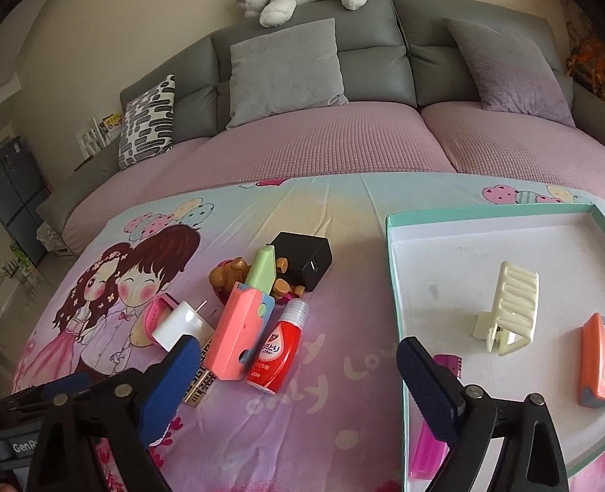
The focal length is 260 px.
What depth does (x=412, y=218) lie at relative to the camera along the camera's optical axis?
0.682 feet

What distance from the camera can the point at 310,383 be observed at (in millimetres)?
157

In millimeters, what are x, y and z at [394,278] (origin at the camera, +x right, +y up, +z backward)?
(64, -22, -167)

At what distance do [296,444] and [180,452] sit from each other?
91 mm

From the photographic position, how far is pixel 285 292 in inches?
7.43

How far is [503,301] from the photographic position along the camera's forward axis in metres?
0.109

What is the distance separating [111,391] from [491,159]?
20.68 inches

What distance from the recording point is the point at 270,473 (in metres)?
0.112

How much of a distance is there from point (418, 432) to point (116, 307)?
14.02 inches

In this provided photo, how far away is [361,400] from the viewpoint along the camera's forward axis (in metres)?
0.139

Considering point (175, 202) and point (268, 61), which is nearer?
point (175, 202)

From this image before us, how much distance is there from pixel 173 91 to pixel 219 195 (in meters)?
0.906

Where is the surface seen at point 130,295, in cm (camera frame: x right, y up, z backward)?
(-22.3, -6.0, -27.2)

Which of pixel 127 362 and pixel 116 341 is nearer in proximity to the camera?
pixel 127 362

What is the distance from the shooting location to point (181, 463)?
119 mm

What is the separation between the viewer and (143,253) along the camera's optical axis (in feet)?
1.063

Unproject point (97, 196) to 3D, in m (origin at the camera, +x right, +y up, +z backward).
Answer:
(-0.887, 0.235, -0.830)

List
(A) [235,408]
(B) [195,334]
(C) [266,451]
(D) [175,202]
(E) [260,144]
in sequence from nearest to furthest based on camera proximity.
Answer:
(C) [266,451]
(A) [235,408]
(B) [195,334]
(D) [175,202]
(E) [260,144]

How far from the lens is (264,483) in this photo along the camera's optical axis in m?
0.106

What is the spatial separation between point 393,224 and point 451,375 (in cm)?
16.2

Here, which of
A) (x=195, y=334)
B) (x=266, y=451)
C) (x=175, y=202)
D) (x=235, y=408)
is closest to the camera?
(x=266, y=451)

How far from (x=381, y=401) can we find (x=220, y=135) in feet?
2.843
